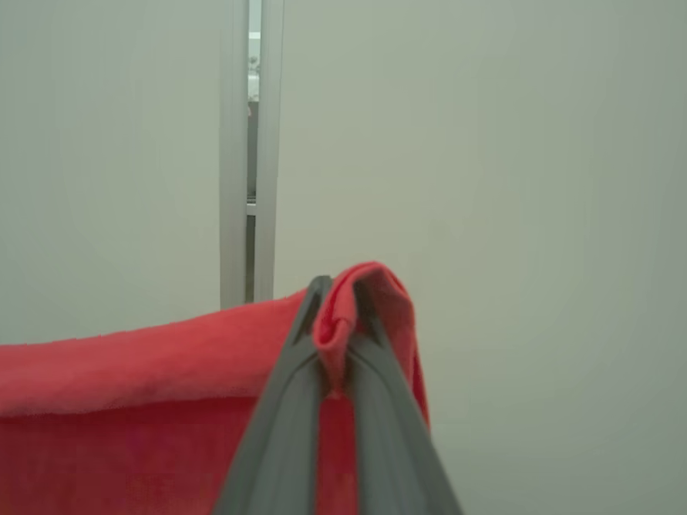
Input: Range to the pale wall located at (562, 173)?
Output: ~0.506 meters
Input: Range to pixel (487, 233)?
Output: ~0.532 meters
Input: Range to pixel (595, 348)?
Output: ~0.547 meters
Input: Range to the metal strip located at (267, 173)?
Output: ~0.551 meters
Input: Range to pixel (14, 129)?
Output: ~0.592 meters
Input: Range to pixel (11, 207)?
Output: ~0.617 meters
